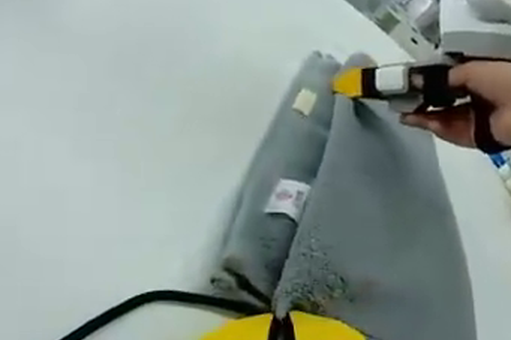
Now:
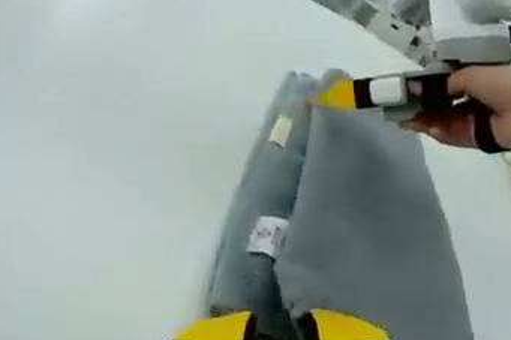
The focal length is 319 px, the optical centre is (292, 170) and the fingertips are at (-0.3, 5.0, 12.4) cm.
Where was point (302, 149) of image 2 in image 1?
[326, 123]
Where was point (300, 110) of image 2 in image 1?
[324, 87]
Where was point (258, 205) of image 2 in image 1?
[279, 168]
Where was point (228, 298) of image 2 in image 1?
[244, 256]
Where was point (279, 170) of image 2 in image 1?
[301, 138]
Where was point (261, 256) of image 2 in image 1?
[281, 218]
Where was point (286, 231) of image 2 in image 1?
[308, 196]
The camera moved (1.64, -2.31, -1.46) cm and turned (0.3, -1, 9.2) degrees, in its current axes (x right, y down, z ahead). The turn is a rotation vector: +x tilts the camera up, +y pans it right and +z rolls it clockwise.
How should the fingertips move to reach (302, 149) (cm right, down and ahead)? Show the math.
In image 1: (326, 123)
Lens distortion: small
Without the rotation = (326, 123) rotated by (-0.3, 1, -9.2) degrees = (324, 119)
Disparity in y = 119 - 149 = -30 px
Pixels from centre = 119 - 170 = -51 px
Depth = (focal length * move down - pixels from centre * move ahead) / disparity = (319 * (-2.31) - (-51) * (-1.46)) / (-30) = (-736.89 - 74.46) / (-30) = -811.35 / (-30) = 27.0 cm
Right of the camera = (x - centre x) * depth / focal length = (302 - 292) * 27.0 / 319 = 0.8 cm
Down from the camera = (y - centre y) * depth / focal length = (149 - 170) * 27.0 / 319 = -1.8 cm
Offset = (right, down, depth) - fingertips = (0.8, -1.8, 27.0) - (-0.3, 5.0, 12.4) = (1.1, -6.8, 14.6) cm
If I closed now, would that point be between the fingertips? no
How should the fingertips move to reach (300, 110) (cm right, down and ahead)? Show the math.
In image 1: (324, 87)
Lens distortion: small
Without the rotation = (324, 87) rotated by (-0.3, 1, -9.2) degrees = (316, 84)
Disparity in y = 84 - 110 = -26 px
Pixels from centre = 84 - 170 = -86 px
Depth = (focal length * move down - pixels from centre * move ahead) / disparity = (319 * (-2.31) - (-86) * (-1.46)) / (-26) = (-736.89 - 125.56) / (-26) = -862.45 / (-26) = 33.2 cm
Right of the camera ~ 0.8 cm
Down from the camera ~ -6.4 cm
Offset = (right, down, depth) - fingertips = (0.8, -6.4, 33.2) - (-0.3, 5.0, 12.4) = (1.1, -11.4, 20.8) cm
If I closed now, would that point be between the fingertips? no
